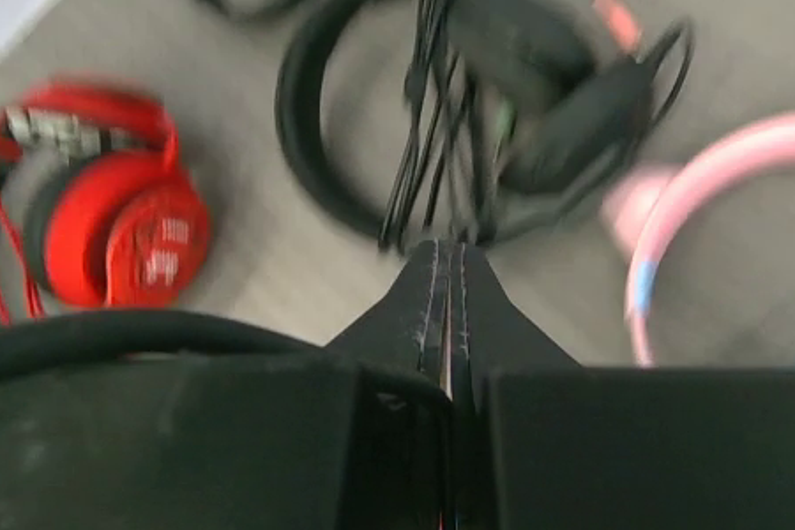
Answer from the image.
### Along its longest axis, how long is the earcup at 605,115, in cm? Return JSON.
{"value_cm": 8.0}

### How much distance separates the camera from the earcup at 605,115, in cm? Return JSON.
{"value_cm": 29.1}

